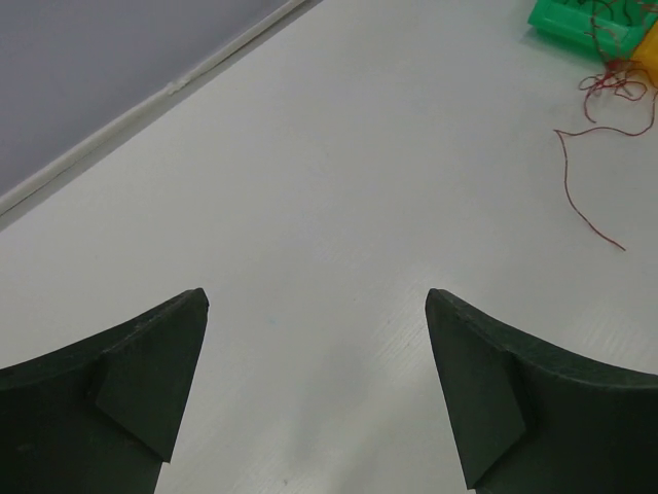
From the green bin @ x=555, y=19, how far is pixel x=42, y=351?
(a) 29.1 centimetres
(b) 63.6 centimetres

(b) 63.6 centimetres

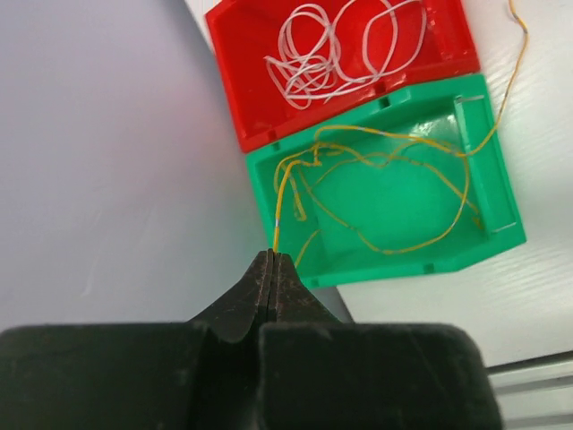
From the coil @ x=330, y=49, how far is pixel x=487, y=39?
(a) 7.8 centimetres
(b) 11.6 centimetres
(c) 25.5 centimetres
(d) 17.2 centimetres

(b) 11.6 centimetres

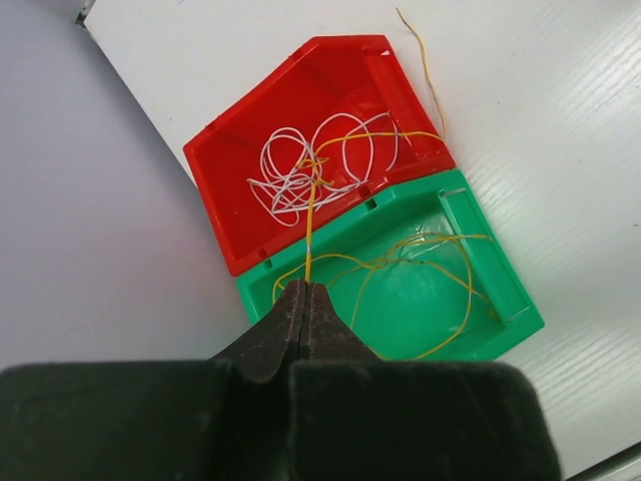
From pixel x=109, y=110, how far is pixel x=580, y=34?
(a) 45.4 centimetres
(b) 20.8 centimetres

(a) 45.4 centimetres

